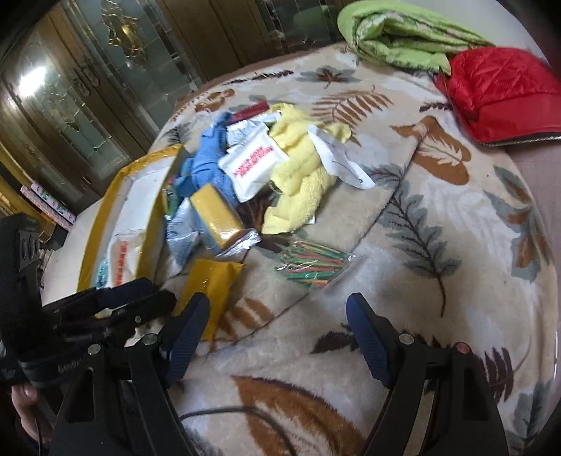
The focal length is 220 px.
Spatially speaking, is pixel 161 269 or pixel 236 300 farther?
pixel 161 269

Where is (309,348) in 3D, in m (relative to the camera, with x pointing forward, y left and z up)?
(0.157, -0.025, -0.089)

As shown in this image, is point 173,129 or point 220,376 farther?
point 173,129

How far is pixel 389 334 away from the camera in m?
0.076

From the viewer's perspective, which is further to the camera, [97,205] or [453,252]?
[97,205]

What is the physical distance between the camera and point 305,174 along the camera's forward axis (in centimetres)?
20.7

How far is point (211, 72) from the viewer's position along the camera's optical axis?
833 mm

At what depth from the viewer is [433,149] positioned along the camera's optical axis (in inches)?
8.72

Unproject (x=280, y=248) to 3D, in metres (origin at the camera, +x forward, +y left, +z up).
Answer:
(0.217, -0.002, -0.011)

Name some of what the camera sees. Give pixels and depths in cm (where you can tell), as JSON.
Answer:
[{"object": "leaf-patterned blanket", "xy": [438, 227], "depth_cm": 17.4}, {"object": "green blanket roll", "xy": [396, 35]}, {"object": "red jacket", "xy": [501, 91]}]

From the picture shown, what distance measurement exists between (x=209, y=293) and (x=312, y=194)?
13.5 cm

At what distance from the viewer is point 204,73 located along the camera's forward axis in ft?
2.726

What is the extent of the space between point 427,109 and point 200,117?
461 millimetres

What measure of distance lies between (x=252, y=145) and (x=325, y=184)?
0.312 feet

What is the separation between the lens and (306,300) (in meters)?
0.179

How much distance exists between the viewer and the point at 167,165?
1.152 ft

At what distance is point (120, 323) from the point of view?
0.103 metres

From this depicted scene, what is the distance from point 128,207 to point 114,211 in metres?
0.036
